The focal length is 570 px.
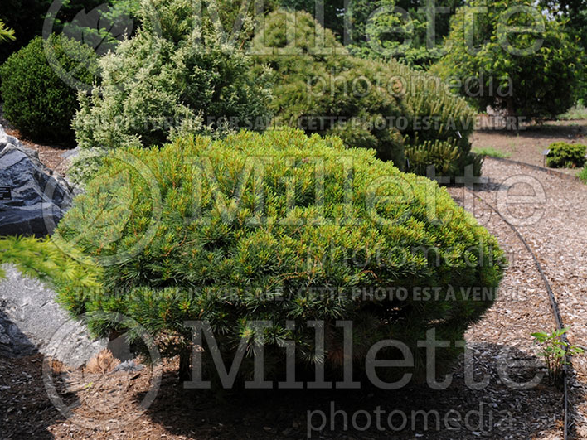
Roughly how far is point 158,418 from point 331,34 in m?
5.54

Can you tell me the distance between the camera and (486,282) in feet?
10.7

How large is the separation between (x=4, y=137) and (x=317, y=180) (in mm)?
3842

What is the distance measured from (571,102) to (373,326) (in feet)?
48.5

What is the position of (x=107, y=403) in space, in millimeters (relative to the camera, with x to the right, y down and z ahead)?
(-1102, 1085, 3385)

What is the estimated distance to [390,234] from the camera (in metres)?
2.96

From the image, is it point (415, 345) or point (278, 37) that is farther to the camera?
point (278, 37)

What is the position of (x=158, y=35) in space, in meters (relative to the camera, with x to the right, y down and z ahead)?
(-1.17, -1.60, 4.95)

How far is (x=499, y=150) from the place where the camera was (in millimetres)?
13101

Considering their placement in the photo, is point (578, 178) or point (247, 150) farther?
point (578, 178)

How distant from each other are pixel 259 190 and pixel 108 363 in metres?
1.76

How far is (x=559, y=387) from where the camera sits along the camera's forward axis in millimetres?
3719

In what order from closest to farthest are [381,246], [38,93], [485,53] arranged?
[381,246], [38,93], [485,53]

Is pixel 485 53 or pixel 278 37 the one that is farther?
pixel 485 53

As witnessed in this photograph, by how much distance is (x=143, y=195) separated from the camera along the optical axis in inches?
122

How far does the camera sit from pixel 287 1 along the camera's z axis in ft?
63.4

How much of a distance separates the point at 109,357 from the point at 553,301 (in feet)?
11.9

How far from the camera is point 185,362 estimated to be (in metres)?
3.38

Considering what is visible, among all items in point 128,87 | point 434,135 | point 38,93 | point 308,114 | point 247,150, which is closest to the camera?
point 247,150

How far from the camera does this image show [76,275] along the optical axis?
191cm

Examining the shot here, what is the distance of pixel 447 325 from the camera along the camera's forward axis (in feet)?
10.6

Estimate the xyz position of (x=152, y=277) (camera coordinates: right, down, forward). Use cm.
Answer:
(-71, 29, 286)

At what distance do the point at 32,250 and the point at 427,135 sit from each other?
8.27 metres
